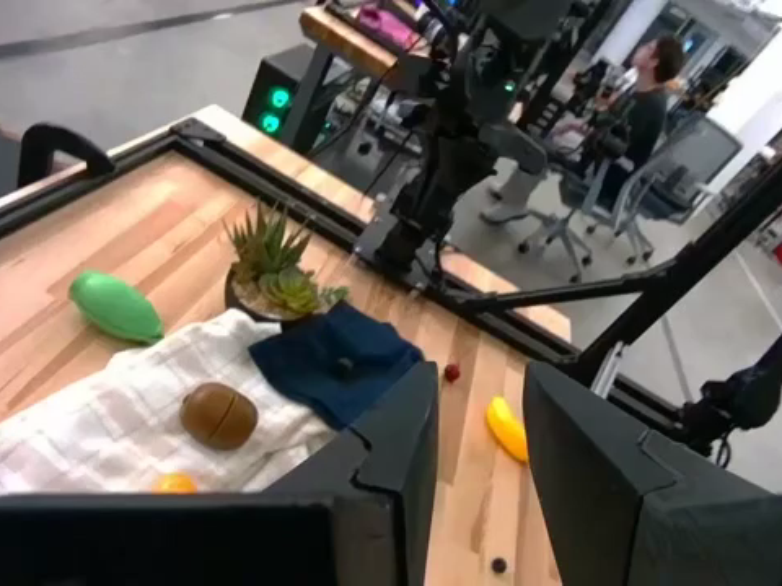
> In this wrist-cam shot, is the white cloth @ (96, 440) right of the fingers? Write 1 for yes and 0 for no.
0
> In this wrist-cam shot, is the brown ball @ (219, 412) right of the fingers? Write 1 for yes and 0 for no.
0
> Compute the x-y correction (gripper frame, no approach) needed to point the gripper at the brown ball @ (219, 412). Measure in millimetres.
left 207 mm, down 198 mm
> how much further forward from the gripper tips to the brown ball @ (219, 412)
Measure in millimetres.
304 mm
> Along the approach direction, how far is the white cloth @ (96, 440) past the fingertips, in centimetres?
25.6 cm
